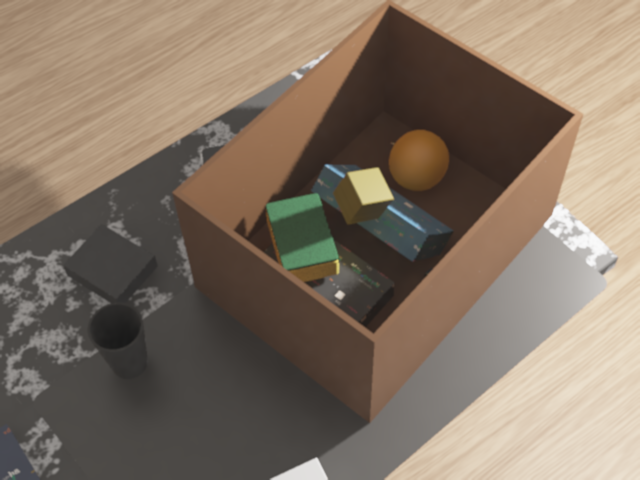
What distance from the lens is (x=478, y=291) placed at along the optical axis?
135.5 cm

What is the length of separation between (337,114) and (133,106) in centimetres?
103.6

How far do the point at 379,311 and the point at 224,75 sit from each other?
46.32 inches

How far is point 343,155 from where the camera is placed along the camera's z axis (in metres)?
1.508

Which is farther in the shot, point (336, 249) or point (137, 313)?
point (336, 249)

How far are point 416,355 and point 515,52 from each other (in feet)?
4.329

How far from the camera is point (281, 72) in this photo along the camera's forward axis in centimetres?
240.5

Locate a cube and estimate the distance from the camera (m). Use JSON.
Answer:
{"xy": [362, 195], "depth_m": 1.295}

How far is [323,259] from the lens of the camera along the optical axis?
131.5 centimetres

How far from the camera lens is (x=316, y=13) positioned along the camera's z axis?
250.2 cm

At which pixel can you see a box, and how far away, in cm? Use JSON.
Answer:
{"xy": [110, 265], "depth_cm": 138.7}

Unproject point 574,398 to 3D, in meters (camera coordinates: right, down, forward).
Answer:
(0.476, 0.296, 1.964)

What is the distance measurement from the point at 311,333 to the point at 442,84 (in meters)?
0.407

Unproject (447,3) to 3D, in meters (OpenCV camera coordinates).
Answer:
(0.305, -0.565, 2.512)

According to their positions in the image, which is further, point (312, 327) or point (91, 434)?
point (91, 434)

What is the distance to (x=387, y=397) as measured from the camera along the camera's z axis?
128.8 cm

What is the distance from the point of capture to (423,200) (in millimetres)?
1464

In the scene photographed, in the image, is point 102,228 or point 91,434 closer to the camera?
point 91,434

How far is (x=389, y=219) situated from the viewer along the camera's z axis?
1.344 metres
